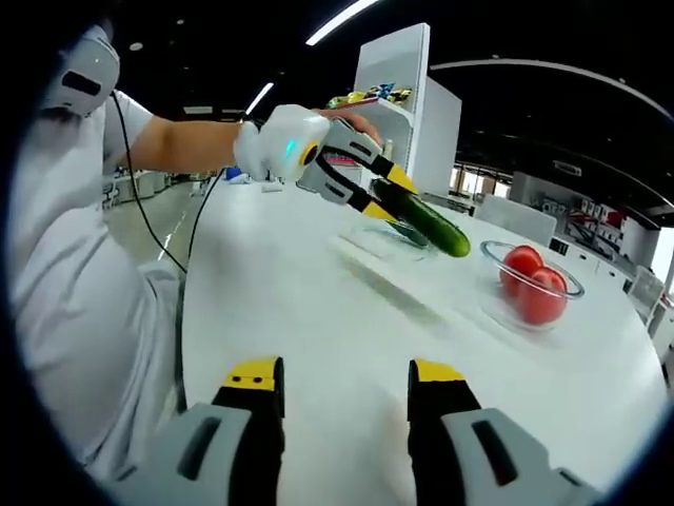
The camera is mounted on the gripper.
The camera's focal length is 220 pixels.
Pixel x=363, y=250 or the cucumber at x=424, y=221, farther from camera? pixel x=363, y=250
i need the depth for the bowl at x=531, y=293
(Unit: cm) 17.7
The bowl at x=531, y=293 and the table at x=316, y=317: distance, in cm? 22.7
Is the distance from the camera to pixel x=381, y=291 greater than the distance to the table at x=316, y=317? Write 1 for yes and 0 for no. 1
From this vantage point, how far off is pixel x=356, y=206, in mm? 260
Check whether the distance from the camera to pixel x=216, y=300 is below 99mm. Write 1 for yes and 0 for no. 0
